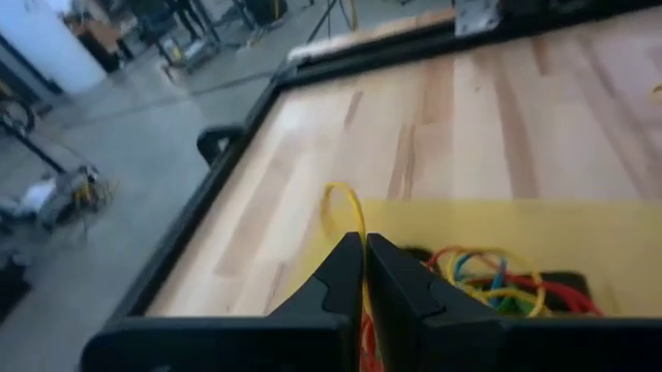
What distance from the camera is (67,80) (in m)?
4.295

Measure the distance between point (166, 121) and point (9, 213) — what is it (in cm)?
133.6

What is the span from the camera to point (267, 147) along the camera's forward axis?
446 millimetres

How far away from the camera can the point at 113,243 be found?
197.7 centimetres

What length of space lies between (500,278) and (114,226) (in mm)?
2435

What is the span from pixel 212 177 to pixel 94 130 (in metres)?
4.069

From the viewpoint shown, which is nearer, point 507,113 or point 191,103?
point 507,113

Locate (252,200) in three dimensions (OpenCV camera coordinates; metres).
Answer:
(-0.090, 0.013, 0.374)

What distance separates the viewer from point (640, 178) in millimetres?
232

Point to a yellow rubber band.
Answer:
[344, 203]

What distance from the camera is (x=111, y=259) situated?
1868 millimetres

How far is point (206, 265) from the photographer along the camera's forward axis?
330 mm

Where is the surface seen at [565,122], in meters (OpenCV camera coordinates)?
(0.203, -0.058, 0.291)

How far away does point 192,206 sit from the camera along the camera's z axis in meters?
0.380

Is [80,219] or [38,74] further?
[38,74]

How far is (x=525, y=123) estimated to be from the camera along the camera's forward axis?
30.8cm

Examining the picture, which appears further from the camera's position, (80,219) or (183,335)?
(80,219)

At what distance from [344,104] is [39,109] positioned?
18.840ft
